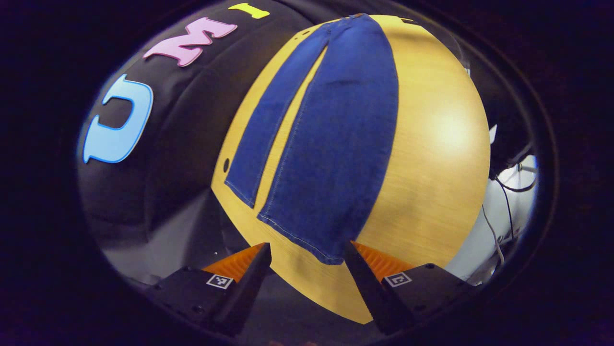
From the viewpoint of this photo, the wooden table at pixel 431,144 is 127 millimetres away.
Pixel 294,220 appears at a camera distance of 240 millimetres.
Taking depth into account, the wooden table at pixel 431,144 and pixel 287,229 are 256 millimetres apart.
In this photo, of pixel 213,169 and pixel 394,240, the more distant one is pixel 213,169.
